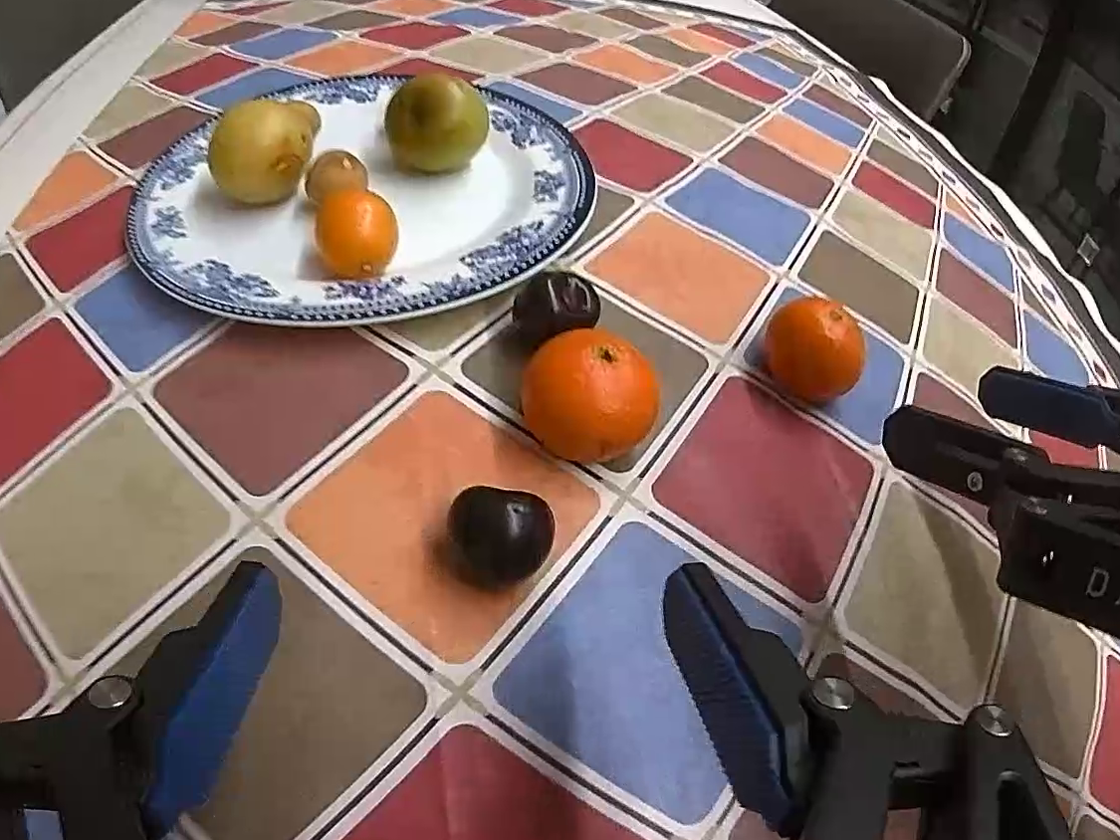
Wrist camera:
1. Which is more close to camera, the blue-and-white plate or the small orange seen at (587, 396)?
small orange
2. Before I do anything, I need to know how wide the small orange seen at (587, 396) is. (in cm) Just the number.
3.9
